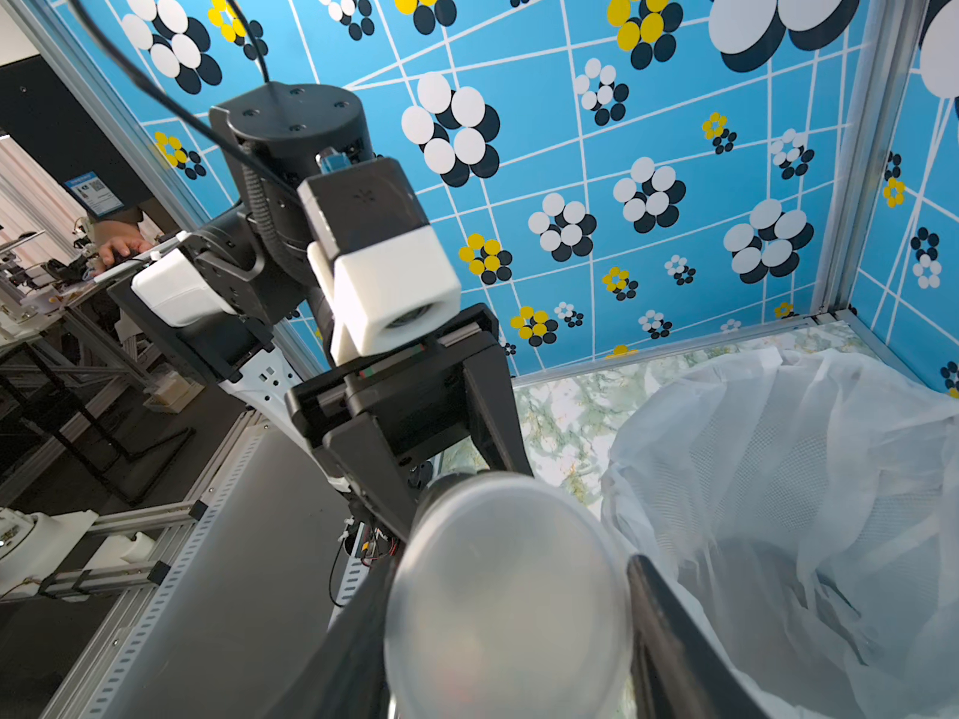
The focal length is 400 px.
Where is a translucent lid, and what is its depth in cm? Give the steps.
Position in the image: (509, 605)
Edge pixels: (390, 595), (628, 595)
Size in the image = 628 - 390 = 238 px
Physical size ≈ 5.0 cm
Distance = focal length · physical size / size in the image = 400 · 5.0 / 238 = 8.4 cm
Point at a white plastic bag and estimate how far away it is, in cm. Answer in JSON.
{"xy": [832, 505], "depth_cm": 34.8}
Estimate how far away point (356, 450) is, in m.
0.155
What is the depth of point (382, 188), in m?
0.113
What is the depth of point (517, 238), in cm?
66.7
